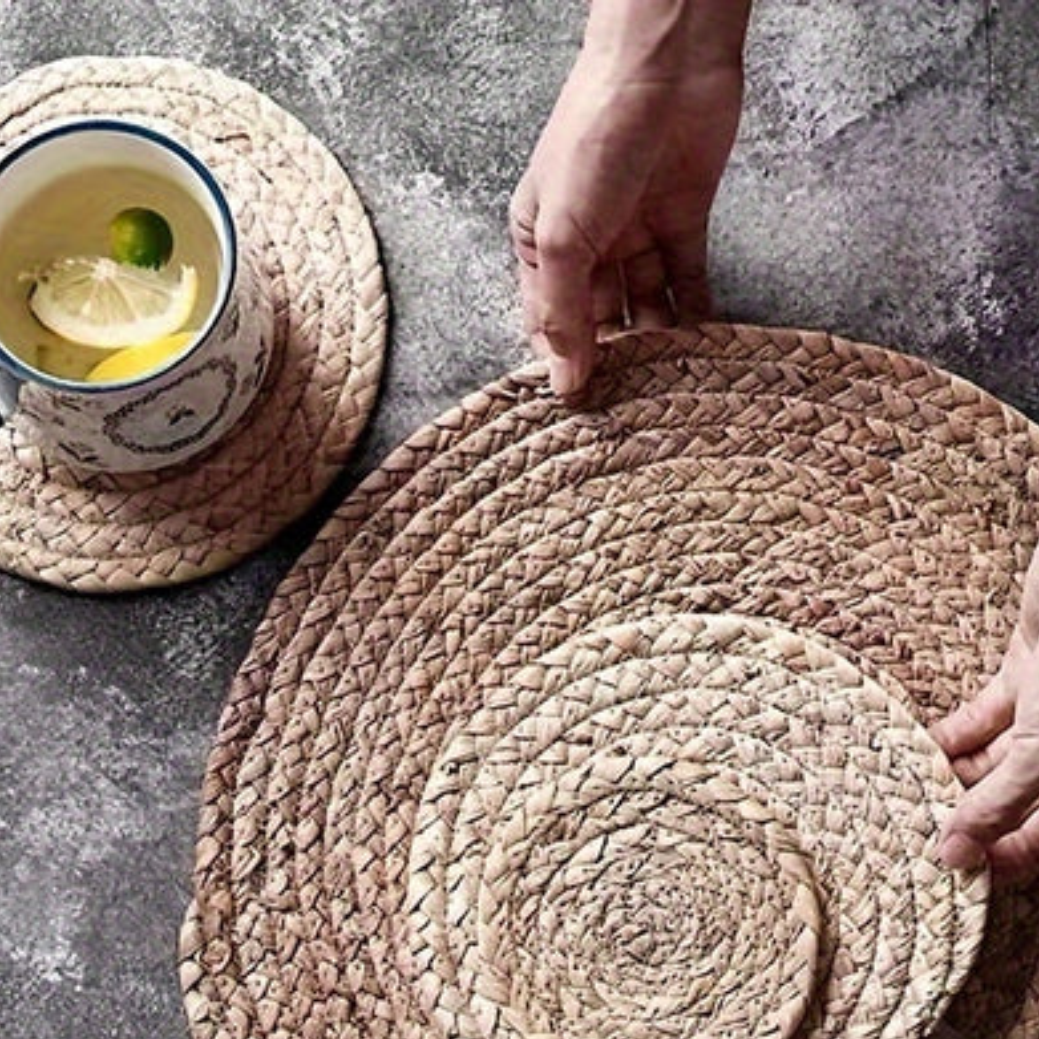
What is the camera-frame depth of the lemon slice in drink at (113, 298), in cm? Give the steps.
Edge pixels: (29, 296), (193, 311)
True span parallel to the image plane ≈ 6.6 cm
Span in pixels = √((193 - 29)² + (311 - 296)²) = 165 px
Focal length ≈ 2240 px
Distance from the camera = focal length · true span / span in pixels = 2240 · 6.6 / 165 = 89.6 cm
